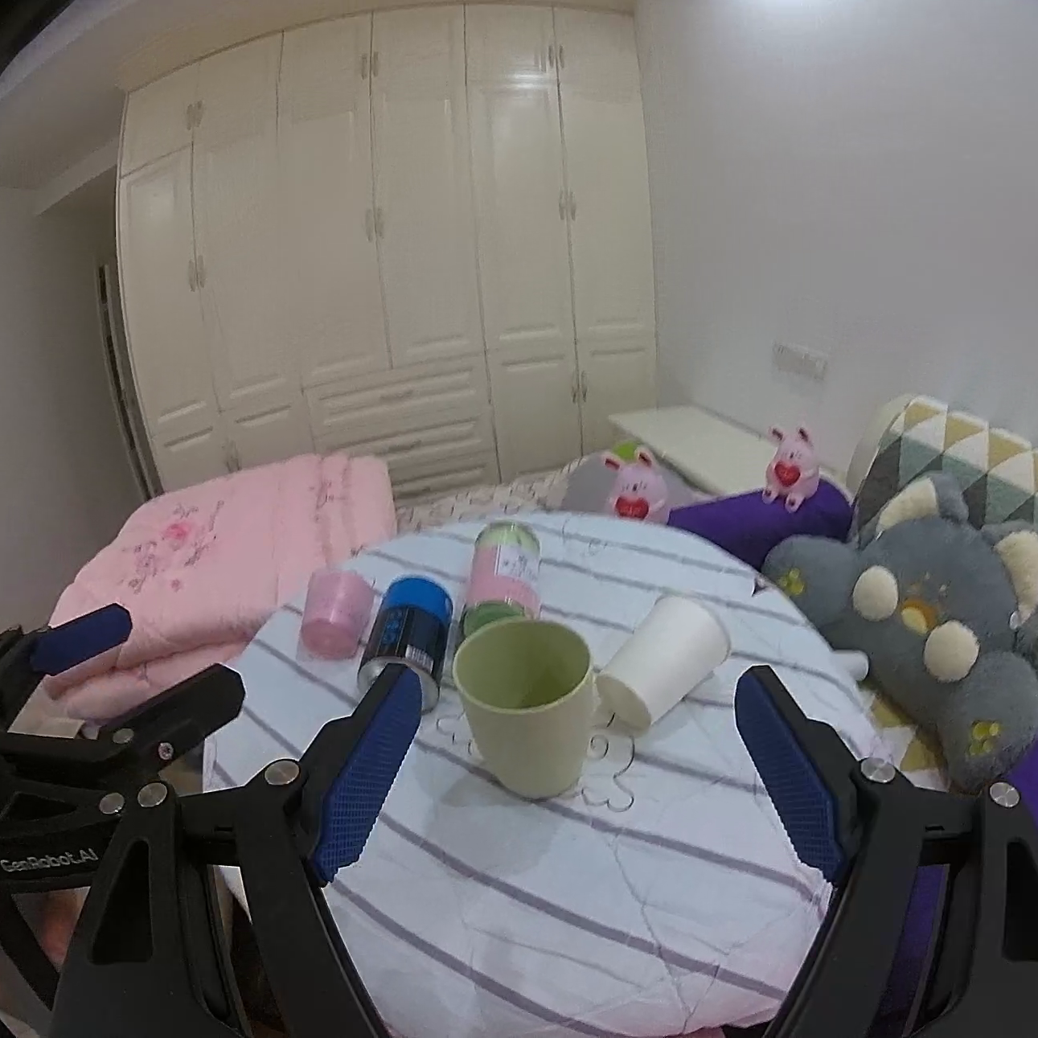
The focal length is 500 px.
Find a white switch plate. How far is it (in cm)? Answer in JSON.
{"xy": [801, 361], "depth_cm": 133.0}
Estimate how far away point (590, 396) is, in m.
2.206
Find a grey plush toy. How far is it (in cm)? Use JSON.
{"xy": [944, 604], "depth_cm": 62.4}
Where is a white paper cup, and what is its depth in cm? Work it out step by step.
Location: (680, 640)
Edges: (610, 707), (711, 611)
Apparent size = sqrt((711 - 610)^2 + (707 - 611)^2) = 139 px
Physical size ≈ 10.0 cm
Depth = focal length * physical size / apparent size = 500 * 10.0 / 139 = 36.0 cm
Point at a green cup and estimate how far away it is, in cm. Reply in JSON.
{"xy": [524, 676], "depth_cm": 31.7}
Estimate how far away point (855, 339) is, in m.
1.095
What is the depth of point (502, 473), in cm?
223.3
